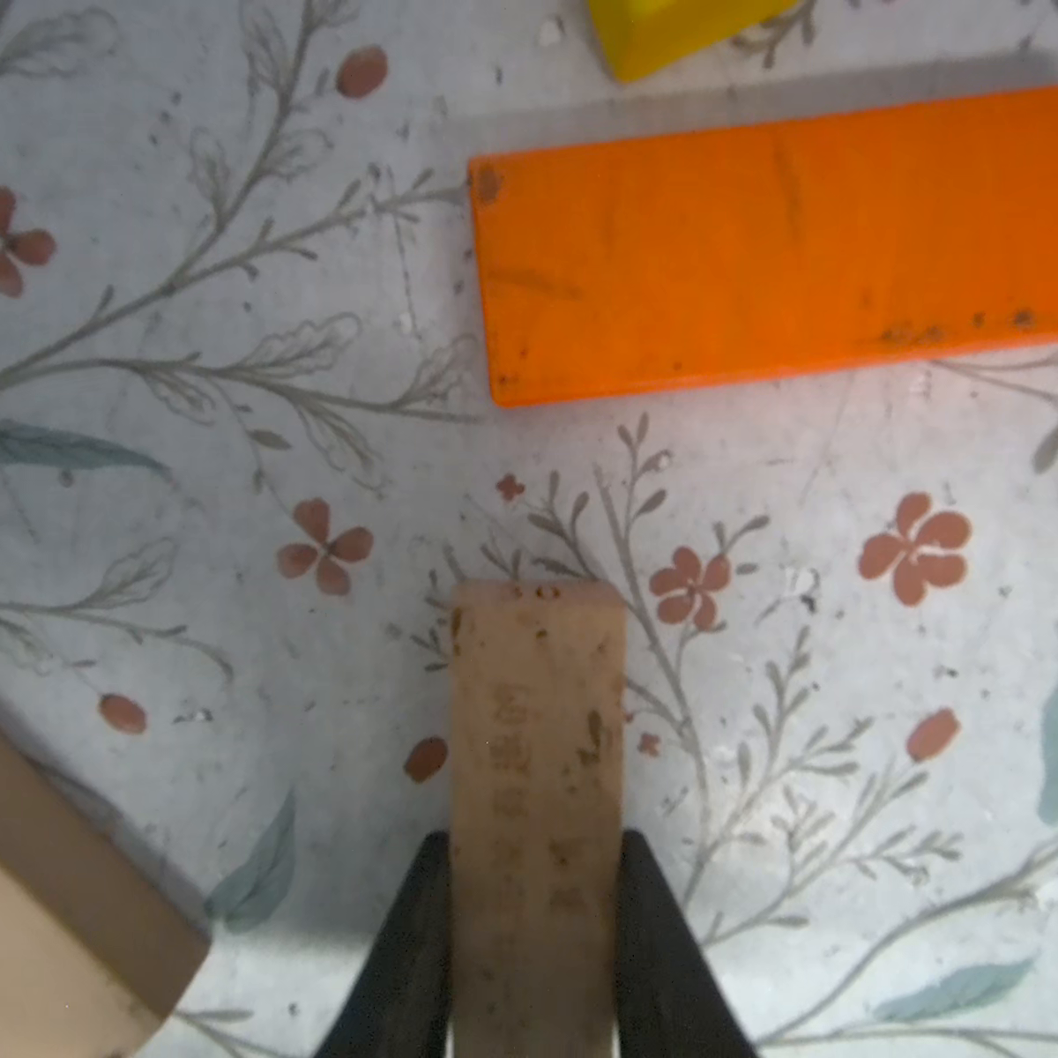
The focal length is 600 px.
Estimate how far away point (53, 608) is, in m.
0.092
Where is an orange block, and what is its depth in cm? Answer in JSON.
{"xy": [926, 229], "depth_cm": 7.4}
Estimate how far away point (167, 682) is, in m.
0.094
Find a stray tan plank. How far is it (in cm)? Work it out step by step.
Position in the image: (520, 979)
Endpoints: (452, 819), (621, 819)
Size in the image = 621 - 452 = 169 px
Physical size ~ 2.3 cm
Depth = focal length * physical size / size in the image = 600 * 2.3 / 169 = 8.2 cm
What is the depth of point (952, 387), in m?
0.089
